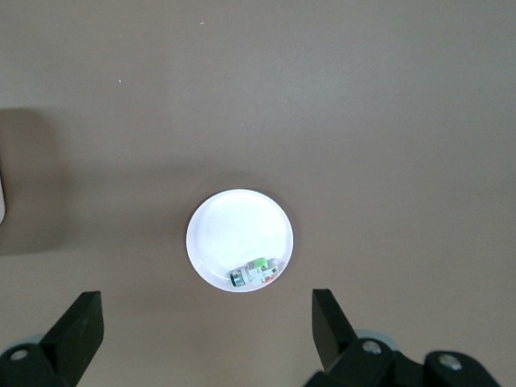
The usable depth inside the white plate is 0.011 metres.
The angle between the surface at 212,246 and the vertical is 88 degrees.
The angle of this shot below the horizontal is 78 degrees.
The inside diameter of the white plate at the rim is 0.170 metres.
